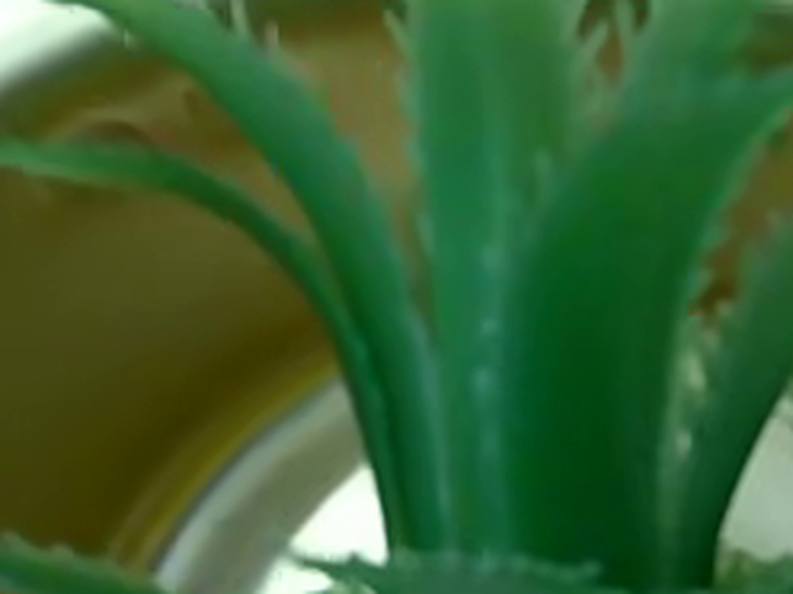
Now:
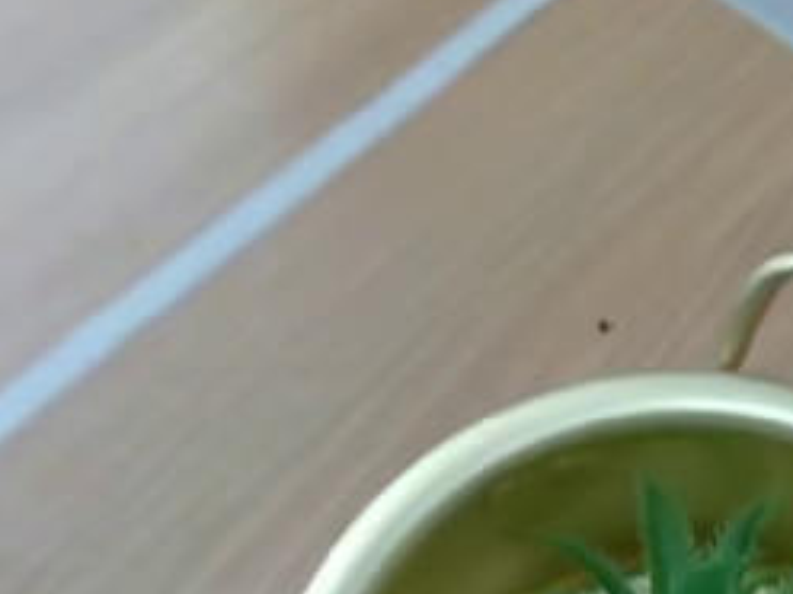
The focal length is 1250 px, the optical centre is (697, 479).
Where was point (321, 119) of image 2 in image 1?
out of view
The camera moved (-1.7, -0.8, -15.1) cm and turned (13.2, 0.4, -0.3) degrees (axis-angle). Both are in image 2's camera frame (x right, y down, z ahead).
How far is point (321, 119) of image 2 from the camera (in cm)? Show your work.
In image 1: out of view, so can't triangulate
Depth by eye ≈ 39.4 cm
